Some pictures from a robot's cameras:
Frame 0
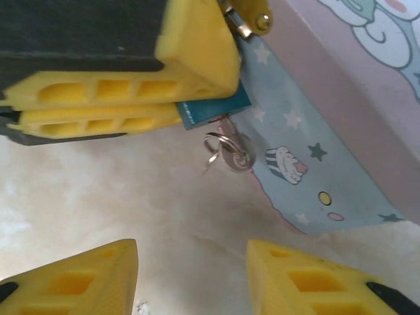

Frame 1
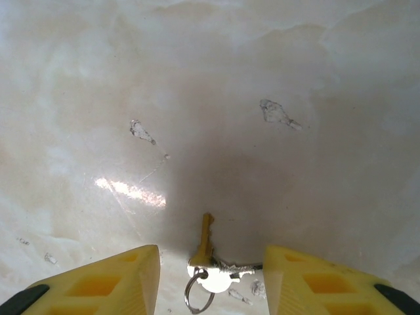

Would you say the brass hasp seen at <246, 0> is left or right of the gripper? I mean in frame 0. Going by the photo, right.
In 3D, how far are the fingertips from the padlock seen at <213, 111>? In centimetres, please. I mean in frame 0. Approximately 4.7 cm.
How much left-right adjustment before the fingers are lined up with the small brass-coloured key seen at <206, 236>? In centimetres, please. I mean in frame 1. It comes to 0.2 cm to the left.
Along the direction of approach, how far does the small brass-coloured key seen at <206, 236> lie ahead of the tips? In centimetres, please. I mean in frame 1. 1.3 cm along the approach axis.
